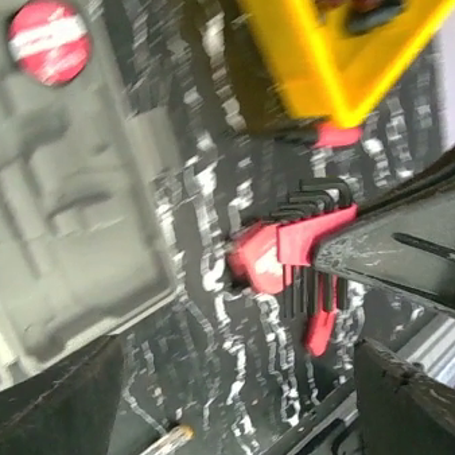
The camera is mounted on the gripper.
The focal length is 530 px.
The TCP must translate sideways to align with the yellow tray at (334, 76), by 7.2 centimetres to the right.
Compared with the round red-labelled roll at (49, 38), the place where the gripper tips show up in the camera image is lower.
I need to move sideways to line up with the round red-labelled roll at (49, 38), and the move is 10.6 centimetres to the left.
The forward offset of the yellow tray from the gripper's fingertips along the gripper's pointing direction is 30.3 centimetres.
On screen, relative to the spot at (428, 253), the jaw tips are lower.
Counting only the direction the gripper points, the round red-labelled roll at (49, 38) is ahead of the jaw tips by 20.6 centimetres.
